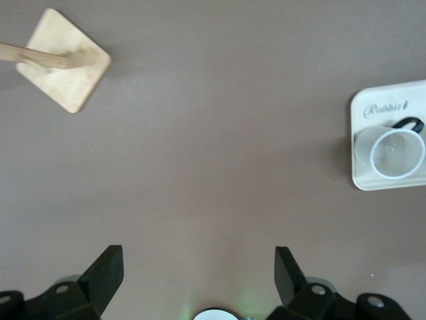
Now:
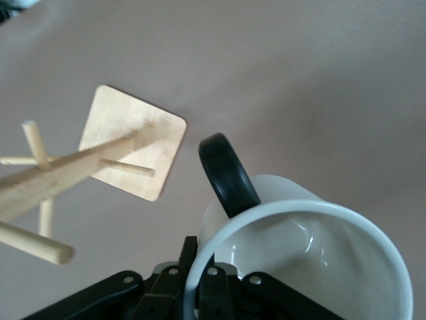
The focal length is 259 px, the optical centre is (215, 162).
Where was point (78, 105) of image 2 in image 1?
[29, 18]
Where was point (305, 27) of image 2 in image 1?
[215, 10]
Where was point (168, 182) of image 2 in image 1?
[88, 102]
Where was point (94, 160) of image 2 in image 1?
[12, 51]
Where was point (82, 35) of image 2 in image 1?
out of view
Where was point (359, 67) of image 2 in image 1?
[249, 53]
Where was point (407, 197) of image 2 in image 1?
[265, 167]
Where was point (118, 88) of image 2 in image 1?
[64, 14]
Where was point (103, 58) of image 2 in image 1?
out of view
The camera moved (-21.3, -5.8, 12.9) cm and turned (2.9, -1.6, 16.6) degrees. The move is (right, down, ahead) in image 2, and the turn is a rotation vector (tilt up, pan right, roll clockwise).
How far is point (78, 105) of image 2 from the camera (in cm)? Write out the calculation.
In image 1: (29, 18)
Lens distortion: small
Corrected for the turn = (29, 18) rotated by (-2.9, 1.6, -16.6) degrees = (13, 92)
Parallax in x = 13 - 78 = -65 px
Pixels from centre = 13 - 215 = -202 px
Depth = (focal length × move right - pixels from centre × move ahead) / parallax = (259 × (-21.3) - (-202) × 12.9) / (-65) = (-5516.7 - (-2605.8)) / (-65) = -2910.9 / (-65) = 44.8 cm
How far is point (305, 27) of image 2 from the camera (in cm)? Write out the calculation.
In image 1: (215, 10)
Lens distortion: small
Corrected for the turn = (215, 10) rotated by (-2.9, 1.6, -16.6) degrees = (182, 32)
Parallax in x = 182 - 305 = -123 px
Pixels from centre = 182 - 215 = -33 px
Depth = (focal length × move right - pixels from centre × move ahead) / parallax = (259 × (-21.3) - (-33) × 12.9) / (-123) = (-5516.7 - (-425.7)) / (-123) = -5091 / (-123) = 41.4 cm
